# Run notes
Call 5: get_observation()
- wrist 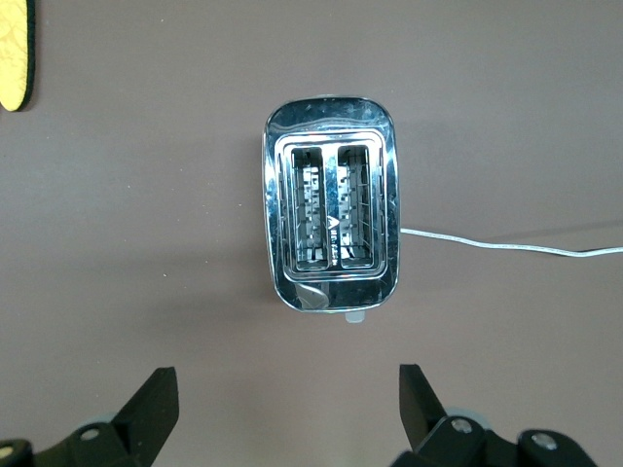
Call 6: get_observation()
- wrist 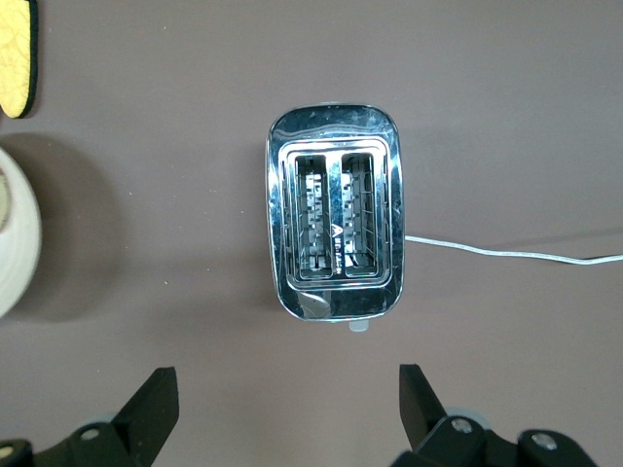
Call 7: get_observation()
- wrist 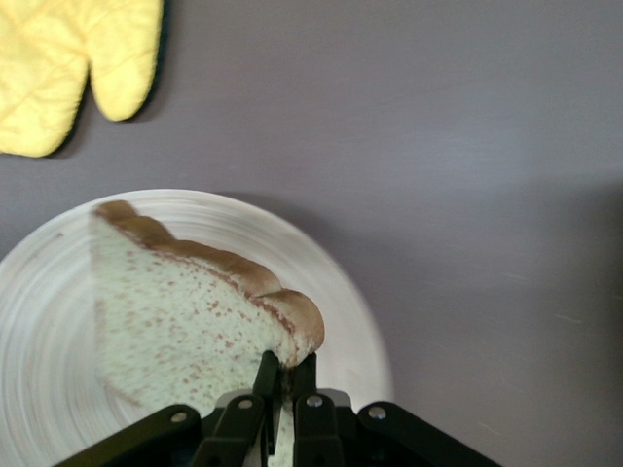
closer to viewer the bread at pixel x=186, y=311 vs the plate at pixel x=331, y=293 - the bread
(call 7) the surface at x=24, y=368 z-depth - 27 centimetres
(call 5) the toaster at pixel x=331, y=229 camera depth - 44 centimetres
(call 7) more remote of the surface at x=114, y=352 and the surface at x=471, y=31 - the surface at x=471, y=31
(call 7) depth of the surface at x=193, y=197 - 26 centimetres
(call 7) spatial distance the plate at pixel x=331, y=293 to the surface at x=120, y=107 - 20 centimetres
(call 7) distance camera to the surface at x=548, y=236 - 29 centimetres
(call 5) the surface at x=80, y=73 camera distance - 58 centimetres
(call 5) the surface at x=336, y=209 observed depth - 43 centimetres
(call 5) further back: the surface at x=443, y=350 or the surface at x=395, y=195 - the surface at x=443, y=350
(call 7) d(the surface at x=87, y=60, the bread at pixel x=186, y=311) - 22 centimetres
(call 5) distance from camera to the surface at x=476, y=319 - 63 centimetres
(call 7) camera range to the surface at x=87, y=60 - 27 centimetres
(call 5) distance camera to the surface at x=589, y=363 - 64 centimetres
